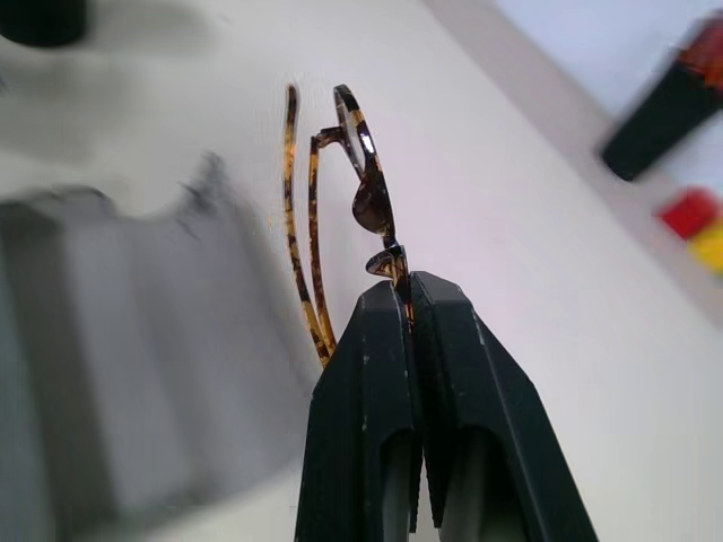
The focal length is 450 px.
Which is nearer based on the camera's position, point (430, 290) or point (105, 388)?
point (430, 290)

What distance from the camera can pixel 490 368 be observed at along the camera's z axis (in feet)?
0.213

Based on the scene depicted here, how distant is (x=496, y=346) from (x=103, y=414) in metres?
0.173

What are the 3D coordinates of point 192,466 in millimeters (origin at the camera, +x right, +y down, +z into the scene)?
(-67, 81, 180)

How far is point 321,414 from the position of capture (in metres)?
0.062

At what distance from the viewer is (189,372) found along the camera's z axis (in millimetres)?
204

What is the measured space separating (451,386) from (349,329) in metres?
0.022

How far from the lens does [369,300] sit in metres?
0.082

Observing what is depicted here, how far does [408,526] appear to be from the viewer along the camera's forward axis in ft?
0.209

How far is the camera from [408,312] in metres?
0.086

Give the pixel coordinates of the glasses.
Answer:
(372, 208)

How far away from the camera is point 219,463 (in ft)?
0.608

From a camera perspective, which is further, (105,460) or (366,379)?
(105,460)

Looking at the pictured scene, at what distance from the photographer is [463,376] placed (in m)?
0.063

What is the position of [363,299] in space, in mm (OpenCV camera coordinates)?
(1, 6, 83)

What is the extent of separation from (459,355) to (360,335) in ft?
0.052

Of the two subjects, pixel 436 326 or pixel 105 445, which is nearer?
pixel 436 326
